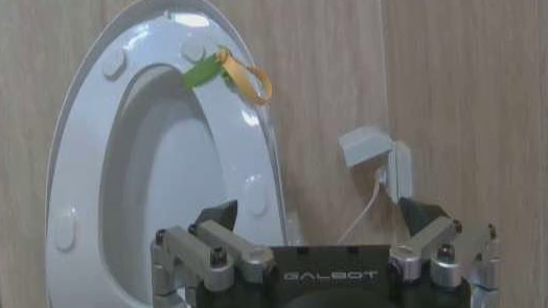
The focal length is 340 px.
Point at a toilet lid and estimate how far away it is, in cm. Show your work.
Location: (150, 152)
Endpoints: (48, 171), (278, 171)
Size in pixels = 278 - 48 = 230 px
True size ≈ 38.0 cm
Distance from the camera = focal length · true size / size in pixels = 340 · 38.0 / 230 = 56.2 cm
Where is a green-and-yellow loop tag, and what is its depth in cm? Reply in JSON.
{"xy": [222, 62], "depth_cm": 53.4}
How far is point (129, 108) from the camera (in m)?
0.566
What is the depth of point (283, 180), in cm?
91.8
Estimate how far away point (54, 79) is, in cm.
84.6
